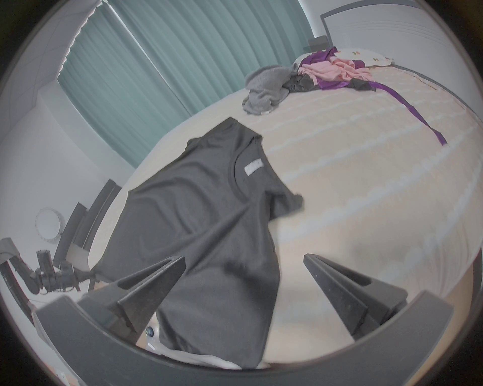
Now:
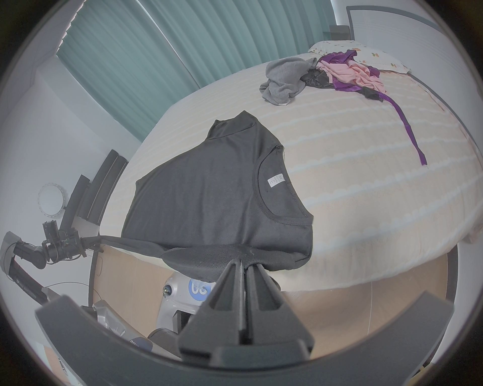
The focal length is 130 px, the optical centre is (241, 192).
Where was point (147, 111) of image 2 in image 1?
[143, 140]
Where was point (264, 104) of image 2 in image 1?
[246, 116]
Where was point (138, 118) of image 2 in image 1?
[134, 148]
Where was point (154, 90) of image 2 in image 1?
[148, 120]
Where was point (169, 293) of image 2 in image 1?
[151, 335]
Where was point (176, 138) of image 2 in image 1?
[159, 163]
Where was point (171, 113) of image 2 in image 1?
[162, 141]
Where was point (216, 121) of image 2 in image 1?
[195, 140]
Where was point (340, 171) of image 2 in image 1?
[351, 171]
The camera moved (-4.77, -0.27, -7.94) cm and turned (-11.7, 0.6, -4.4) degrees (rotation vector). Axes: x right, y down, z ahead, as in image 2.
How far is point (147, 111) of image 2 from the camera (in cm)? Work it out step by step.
Same point in image 1: (143, 140)
Lens distortion: too large to triangulate
Depth ≈ 153.2 cm
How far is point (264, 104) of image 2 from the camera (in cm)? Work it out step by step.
Same point in image 1: (246, 116)
Lens distortion: too large to triangulate
Depth ≈ 41.0 cm
